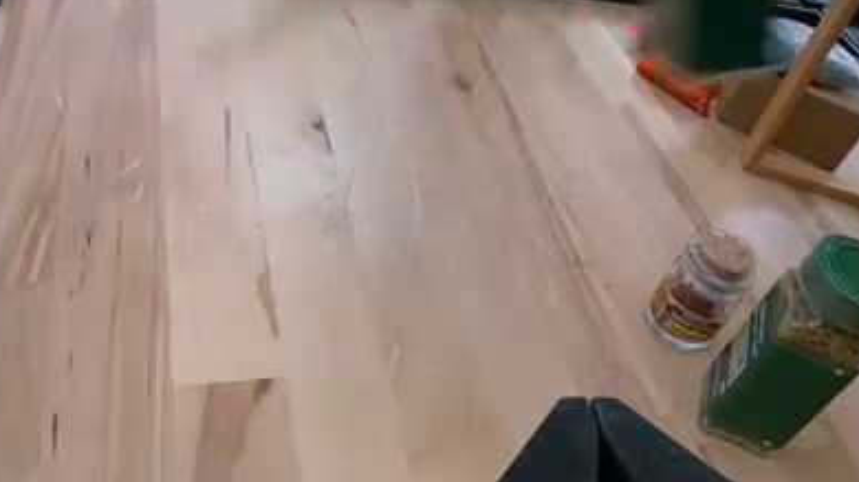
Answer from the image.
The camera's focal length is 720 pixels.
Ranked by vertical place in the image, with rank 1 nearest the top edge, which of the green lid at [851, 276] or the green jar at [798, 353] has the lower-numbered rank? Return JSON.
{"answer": "the green lid"}
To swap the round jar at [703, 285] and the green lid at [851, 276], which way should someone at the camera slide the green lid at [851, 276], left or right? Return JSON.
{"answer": "left"}
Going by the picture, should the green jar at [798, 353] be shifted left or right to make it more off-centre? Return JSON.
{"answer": "right"}
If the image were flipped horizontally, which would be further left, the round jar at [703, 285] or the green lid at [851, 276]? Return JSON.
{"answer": "the green lid"}
